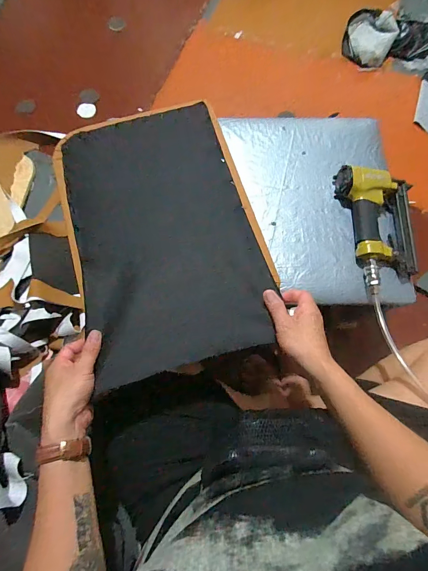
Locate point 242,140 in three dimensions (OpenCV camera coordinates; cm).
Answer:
(5.5, -28.2, 63.2)

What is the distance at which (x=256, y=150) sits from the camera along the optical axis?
24.64 inches

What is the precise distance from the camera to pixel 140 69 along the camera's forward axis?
1.068 meters

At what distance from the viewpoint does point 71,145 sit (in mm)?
616

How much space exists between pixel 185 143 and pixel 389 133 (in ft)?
2.490

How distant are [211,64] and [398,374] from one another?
1076 millimetres

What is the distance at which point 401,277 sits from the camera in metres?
0.563

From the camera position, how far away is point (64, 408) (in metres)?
0.411

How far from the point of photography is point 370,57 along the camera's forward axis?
101.7 cm

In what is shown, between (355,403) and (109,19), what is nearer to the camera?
(355,403)

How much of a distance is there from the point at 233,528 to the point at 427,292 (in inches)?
29.54

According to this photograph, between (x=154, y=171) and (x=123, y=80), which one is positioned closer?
(x=154, y=171)

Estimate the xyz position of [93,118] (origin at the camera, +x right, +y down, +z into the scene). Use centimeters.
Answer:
(-36.4, -50.4, 98.1)

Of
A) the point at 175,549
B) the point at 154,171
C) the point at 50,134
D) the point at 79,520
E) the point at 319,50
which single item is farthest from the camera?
the point at 319,50

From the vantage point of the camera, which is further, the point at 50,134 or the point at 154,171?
the point at 50,134

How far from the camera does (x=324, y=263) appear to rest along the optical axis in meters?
0.566

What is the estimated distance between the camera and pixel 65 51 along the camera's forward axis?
107.2cm

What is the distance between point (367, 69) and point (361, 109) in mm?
159

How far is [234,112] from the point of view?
0.998 metres

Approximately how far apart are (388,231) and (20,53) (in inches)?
49.18

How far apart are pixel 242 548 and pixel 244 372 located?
45.3 centimetres

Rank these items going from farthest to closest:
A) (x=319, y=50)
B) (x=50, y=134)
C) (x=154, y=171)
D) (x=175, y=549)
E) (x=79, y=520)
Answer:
(x=319, y=50), (x=50, y=134), (x=154, y=171), (x=79, y=520), (x=175, y=549)

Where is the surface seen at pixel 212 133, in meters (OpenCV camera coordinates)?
(-0.003, -0.294, 0.627)
